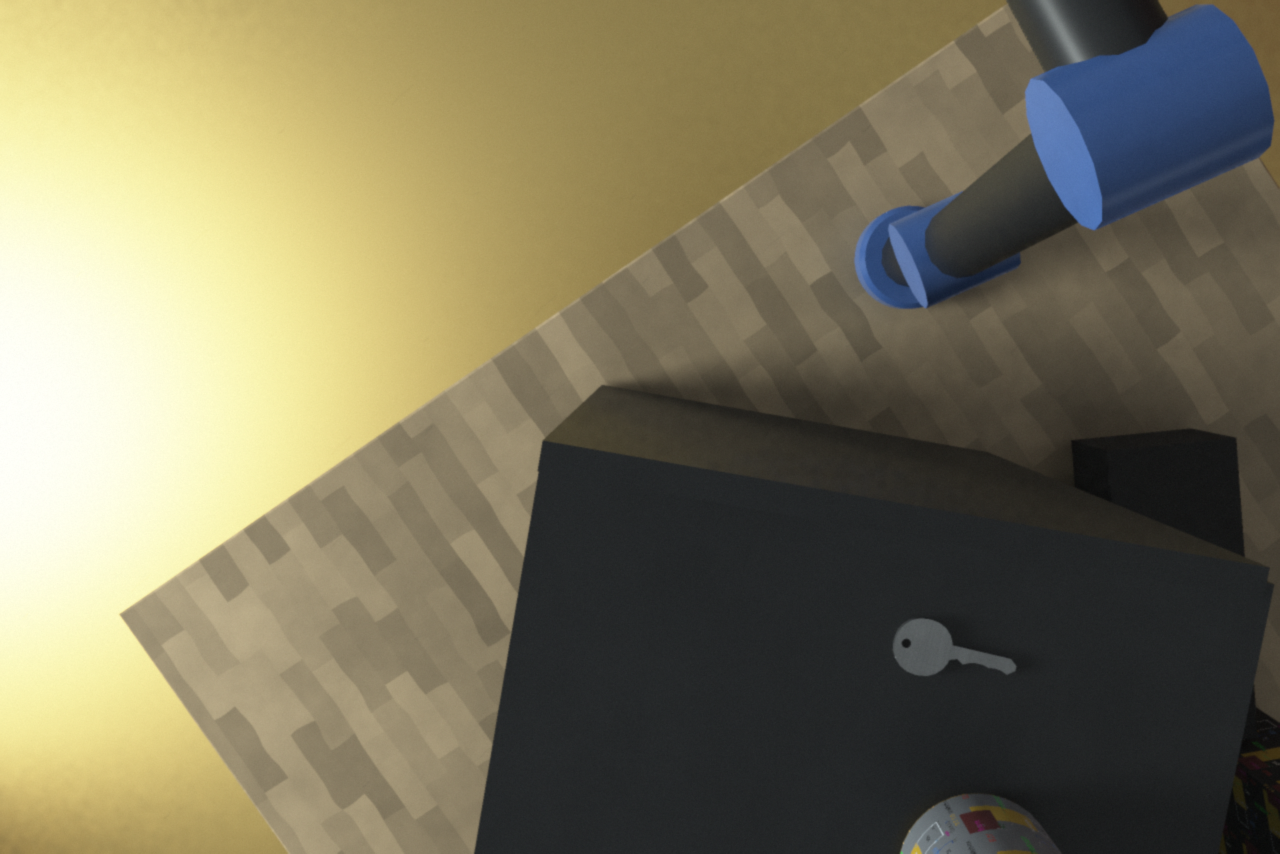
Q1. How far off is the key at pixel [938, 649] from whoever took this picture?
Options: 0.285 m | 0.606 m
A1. 0.606 m

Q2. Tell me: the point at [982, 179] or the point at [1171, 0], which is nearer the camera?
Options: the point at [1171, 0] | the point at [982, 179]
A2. the point at [982, 179]

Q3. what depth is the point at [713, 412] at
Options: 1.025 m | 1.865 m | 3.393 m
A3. 1.025 m

